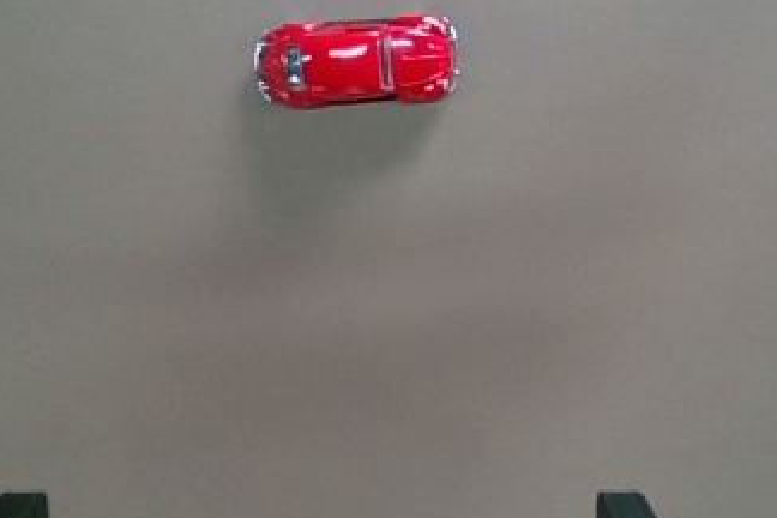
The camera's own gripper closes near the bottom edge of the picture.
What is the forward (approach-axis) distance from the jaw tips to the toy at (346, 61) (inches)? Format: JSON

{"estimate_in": 13.3}

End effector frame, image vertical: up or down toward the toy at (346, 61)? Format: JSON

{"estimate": "up"}

